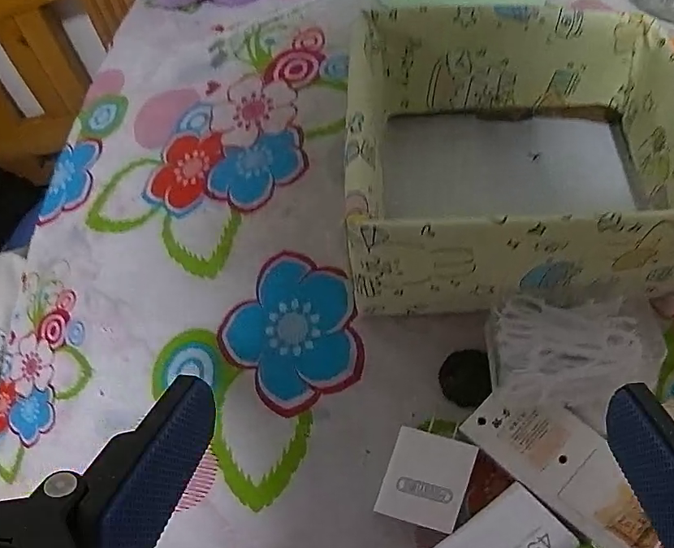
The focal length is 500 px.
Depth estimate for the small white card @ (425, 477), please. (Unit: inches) 9
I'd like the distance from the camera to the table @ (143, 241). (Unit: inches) 13
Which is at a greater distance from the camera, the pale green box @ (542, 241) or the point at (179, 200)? point at (179, 200)
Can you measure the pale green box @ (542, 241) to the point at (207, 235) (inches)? 8
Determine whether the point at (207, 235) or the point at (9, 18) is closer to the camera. point at (207, 235)
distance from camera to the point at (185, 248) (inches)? 13
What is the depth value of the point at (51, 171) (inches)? 30
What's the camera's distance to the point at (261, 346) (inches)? 11
